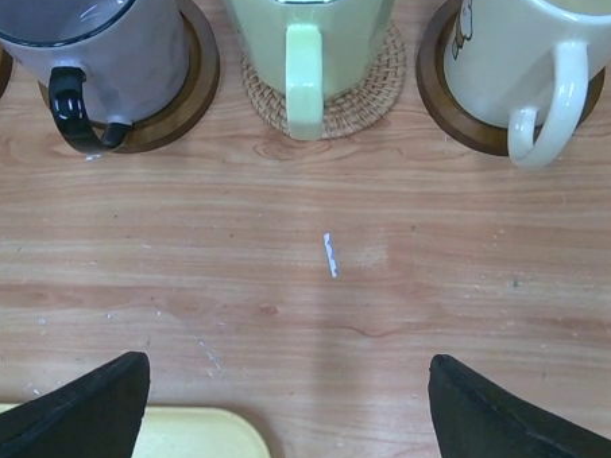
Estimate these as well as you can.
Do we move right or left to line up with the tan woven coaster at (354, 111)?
Right.
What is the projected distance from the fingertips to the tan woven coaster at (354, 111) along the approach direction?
21 centimetres.
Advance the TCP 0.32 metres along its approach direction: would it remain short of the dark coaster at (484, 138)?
No.
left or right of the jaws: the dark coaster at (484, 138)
Right.
